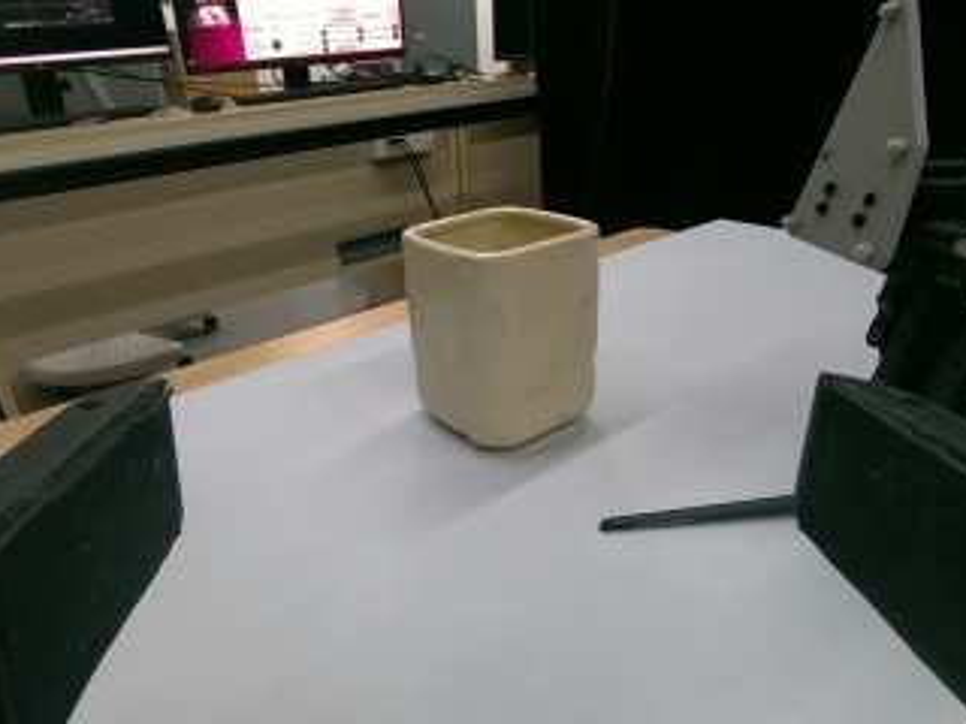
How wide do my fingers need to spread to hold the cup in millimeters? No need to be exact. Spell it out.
ninety-five millimetres

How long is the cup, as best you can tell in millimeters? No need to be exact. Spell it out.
one hundred thirty-six millimetres

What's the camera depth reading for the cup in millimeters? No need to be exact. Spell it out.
three hundred six millimetres

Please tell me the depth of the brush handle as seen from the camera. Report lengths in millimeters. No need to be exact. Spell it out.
two hundred eighty-one millimetres

